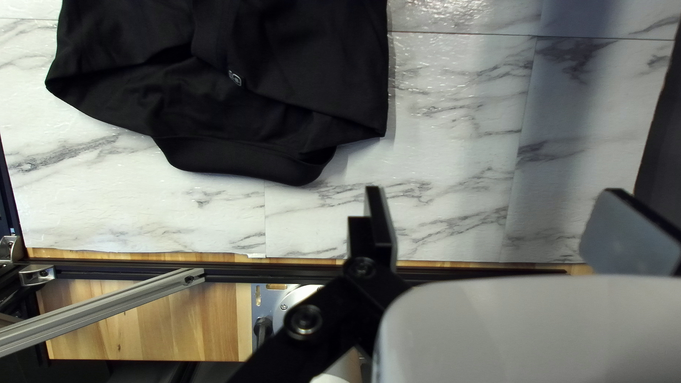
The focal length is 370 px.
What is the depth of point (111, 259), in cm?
48.0
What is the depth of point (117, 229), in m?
0.47
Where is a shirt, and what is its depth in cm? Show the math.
Location: (284, 78)
Endpoints: (51, 93), (388, 93)
Size in the image = 388 - 51 = 337 px
Real size ~ 36.1 cm
Depth = focal length * real size / size in the image = 370 * 36.1 / 337 = 39.6 cm
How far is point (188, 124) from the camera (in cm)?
41.8
